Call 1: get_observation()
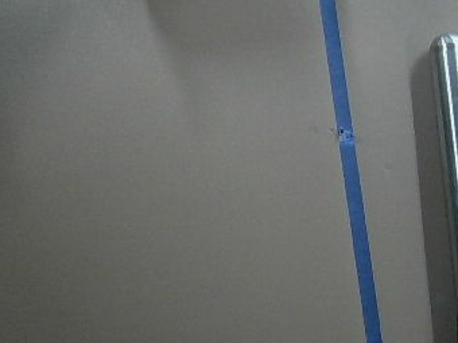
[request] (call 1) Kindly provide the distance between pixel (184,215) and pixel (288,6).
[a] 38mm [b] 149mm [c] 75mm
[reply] [b] 149mm
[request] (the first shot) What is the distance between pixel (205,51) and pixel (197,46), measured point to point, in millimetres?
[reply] 6mm.
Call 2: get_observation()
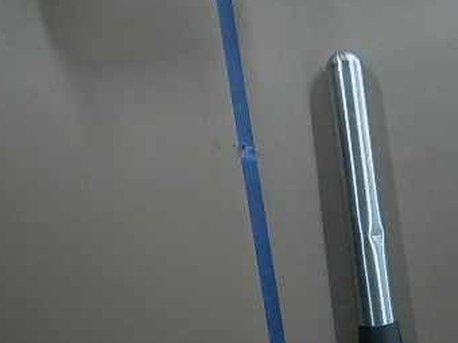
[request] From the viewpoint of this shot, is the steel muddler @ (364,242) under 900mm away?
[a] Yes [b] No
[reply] [a] Yes
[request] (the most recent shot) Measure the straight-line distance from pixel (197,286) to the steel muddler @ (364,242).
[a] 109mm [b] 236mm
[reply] [a] 109mm
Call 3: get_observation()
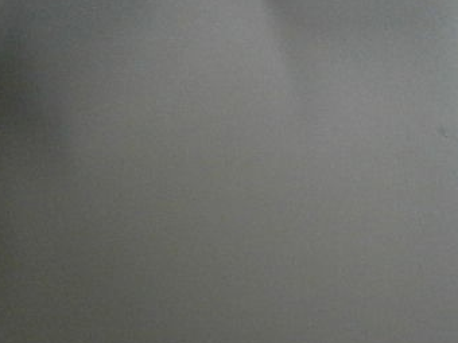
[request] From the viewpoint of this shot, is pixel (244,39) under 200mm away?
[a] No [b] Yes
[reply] [a] No
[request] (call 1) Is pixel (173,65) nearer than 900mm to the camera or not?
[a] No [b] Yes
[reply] [b] Yes
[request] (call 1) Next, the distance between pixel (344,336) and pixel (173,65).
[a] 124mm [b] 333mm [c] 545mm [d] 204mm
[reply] [d] 204mm
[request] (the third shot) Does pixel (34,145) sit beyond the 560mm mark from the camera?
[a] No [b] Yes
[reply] [a] No
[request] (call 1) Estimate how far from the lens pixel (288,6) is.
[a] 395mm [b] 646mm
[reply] [a] 395mm
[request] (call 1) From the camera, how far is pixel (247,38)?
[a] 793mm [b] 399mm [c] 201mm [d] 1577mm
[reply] [b] 399mm
